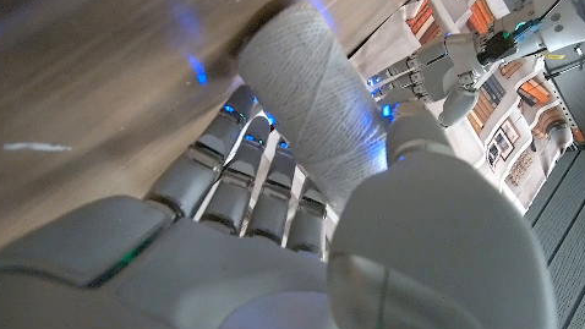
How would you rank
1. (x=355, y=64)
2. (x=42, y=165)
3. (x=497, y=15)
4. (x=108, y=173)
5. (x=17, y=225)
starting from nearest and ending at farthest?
(x=42, y=165) → (x=17, y=225) → (x=108, y=173) → (x=355, y=64) → (x=497, y=15)

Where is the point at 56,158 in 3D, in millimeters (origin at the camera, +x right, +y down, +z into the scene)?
(-79, -2, 98)

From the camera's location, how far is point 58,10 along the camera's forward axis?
0.179ft

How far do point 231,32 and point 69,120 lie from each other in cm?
6.4

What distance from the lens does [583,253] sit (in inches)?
52.88

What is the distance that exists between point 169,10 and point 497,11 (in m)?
1.27

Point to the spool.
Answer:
[315,98]

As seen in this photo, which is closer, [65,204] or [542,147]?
[65,204]

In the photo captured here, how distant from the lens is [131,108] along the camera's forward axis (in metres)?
0.11

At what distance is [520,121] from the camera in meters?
0.97

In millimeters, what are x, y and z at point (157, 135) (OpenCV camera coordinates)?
(-72, -14, 153)

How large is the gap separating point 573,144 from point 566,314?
4.276 ft

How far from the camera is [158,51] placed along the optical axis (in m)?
0.09

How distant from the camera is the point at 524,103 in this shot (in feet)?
3.35

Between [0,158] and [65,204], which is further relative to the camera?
[65,204]

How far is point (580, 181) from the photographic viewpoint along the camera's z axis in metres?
1.67

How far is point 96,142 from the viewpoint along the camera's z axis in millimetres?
109

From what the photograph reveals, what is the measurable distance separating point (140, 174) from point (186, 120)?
56 millimetres
